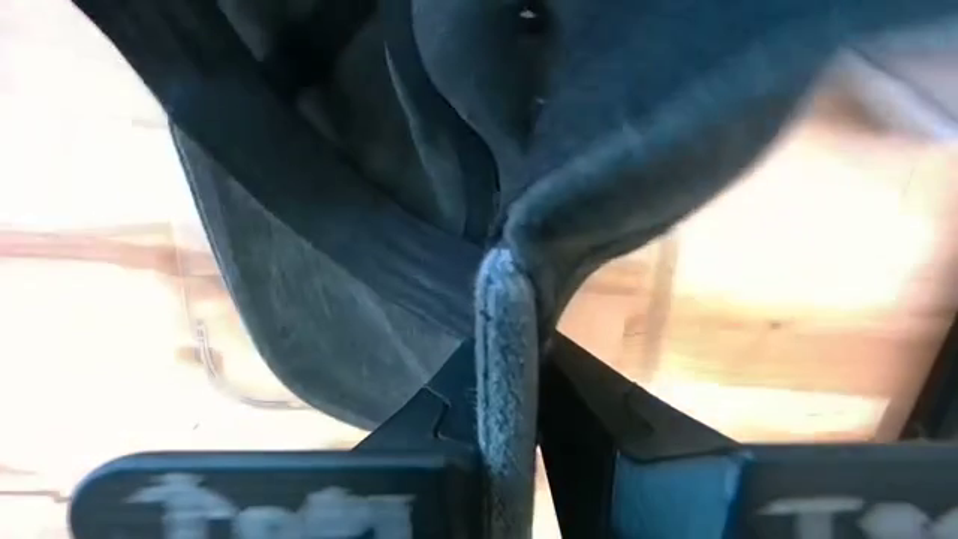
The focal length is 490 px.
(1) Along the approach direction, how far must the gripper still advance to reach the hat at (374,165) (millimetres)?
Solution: 92
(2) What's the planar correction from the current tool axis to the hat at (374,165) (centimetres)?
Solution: 5.0 left; 2.8 up
